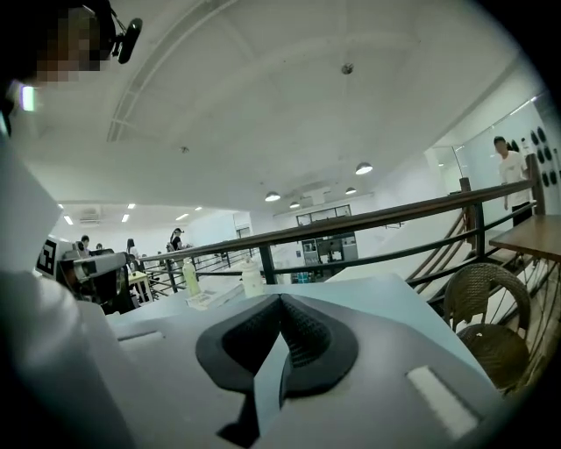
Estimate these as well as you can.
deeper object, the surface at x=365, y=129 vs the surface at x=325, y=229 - The surface at x=365, y=129.
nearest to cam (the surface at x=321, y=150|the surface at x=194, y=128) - The surface at x=194, y=128.
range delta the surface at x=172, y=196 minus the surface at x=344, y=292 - 2.48 meters.
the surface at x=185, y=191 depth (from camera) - 3.25 meters.
